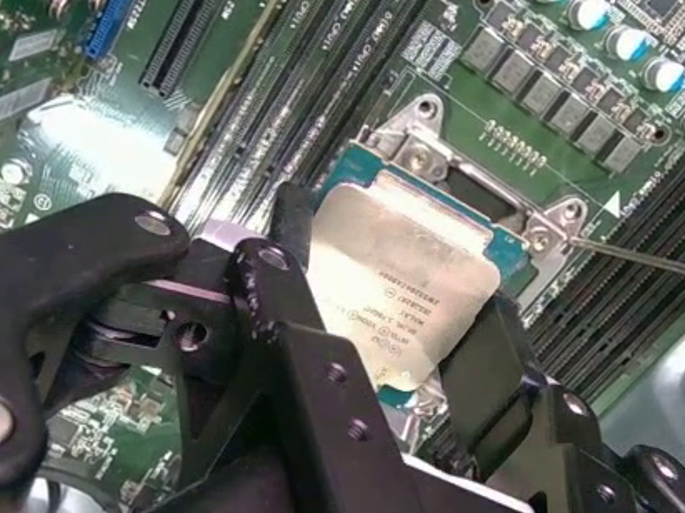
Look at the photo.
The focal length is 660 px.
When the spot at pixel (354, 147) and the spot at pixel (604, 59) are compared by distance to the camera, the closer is the spot at pixel (354, 147).
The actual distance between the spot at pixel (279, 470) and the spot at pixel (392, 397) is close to 3.4 inches.
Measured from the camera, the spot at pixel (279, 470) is 2.9 inches away.
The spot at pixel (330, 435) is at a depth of 2.9 inches.
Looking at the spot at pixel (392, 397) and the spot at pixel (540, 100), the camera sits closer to the spot at pixel (392, 397).
